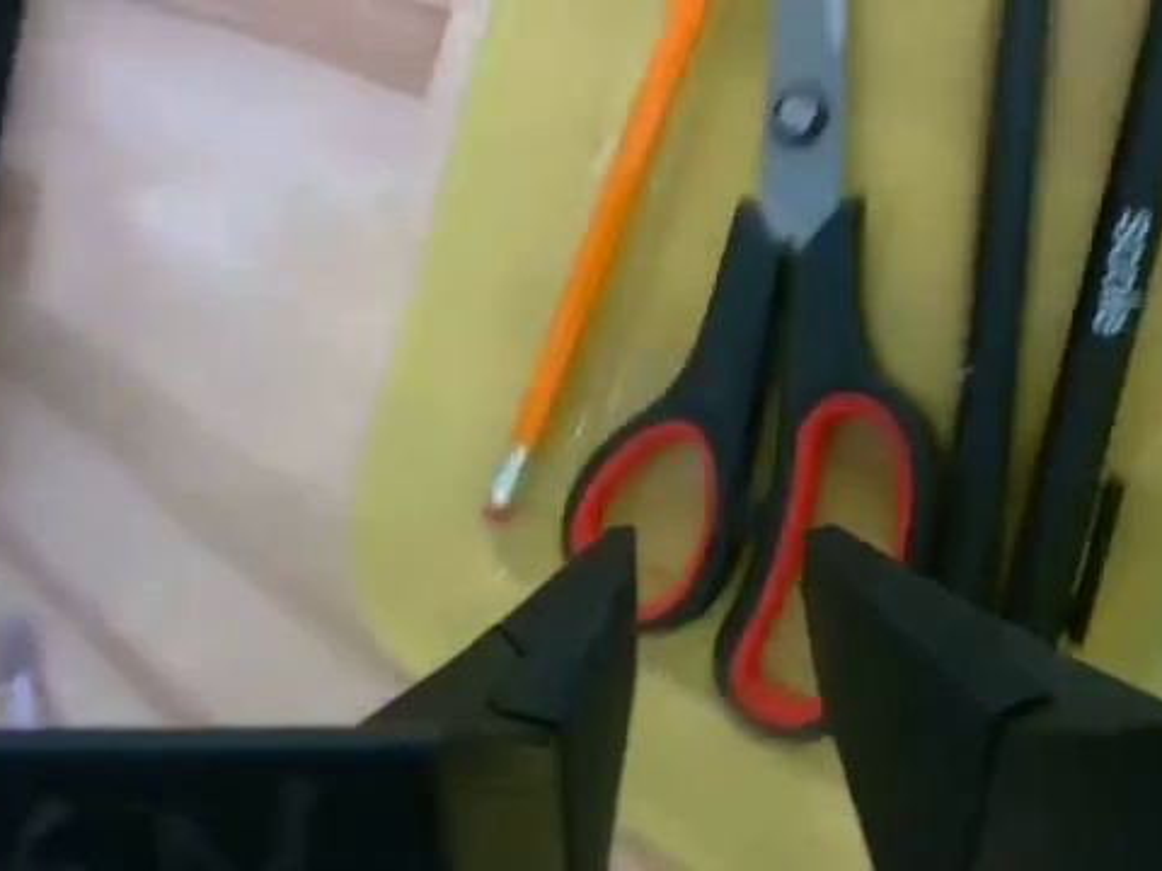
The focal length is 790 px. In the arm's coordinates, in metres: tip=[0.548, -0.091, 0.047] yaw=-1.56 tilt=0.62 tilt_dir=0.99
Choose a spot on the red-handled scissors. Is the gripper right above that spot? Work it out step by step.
Red-handled scissors: pixel (775, 460)
Spot straight below the gripper: (842, 527)
Gap right in the picture: about -0.010 m
Gap up in the picture: about 0.013 m
Picture right, in the arm's axes = (cos(yaw), sin(yaw)) = (cos(-1.56), sin(-1.56)) = (0.011, -1.000)
Picture up, in the arm's axes = (-sin(yaw), cos(yaw)) = (1.000, 0.011)
Move = gap right * picture right + gap up * picture up = -0.010 * (0.011, -1.000) + 0.013 * (1.000, 0.011) = (0.013, 0.010) m
New position = tip + move = (0.548, -0.091) + (0.013, 0.010) = (0.561, -0.081) m
Length of the move = sqrt(0.013^2 + 0.010^2) = 0.016 m
Lined up (within 0.02 m)? 0.016 < 0.02, so yes
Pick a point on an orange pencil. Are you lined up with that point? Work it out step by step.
Orange pencil: pixel (606, 243)
Spot straight below the gripper: (842, 527)
Gap right in the picture: about -0.050 m
Gap up in the picture: about 0.059 m
Picture right, in the arm's axes = (cos(yaw), sin(yaw)) = (cos(-1.56), sin(-1.56)) = (0.011, -1.000)
Picture up, in the arm's axes = (-sin(yaw), cos(yaw)) = (1.000, 0.011)
Move = gap right * picture right + gap up * picture up = -0.050 * (0.011, -1.000) + 0.059 * (1.000, 0.011) = (0.058, 0.051) m
New position = tip + move = (0.548, -0.091) + (0.058, 0.051) = (0.606, -0.040) m
Length of the move = sqrt(0.058^2 + 0.051^2) = 0.077 m
Lined up (within 0.02 m)? 0.077 >= 0.02, so no
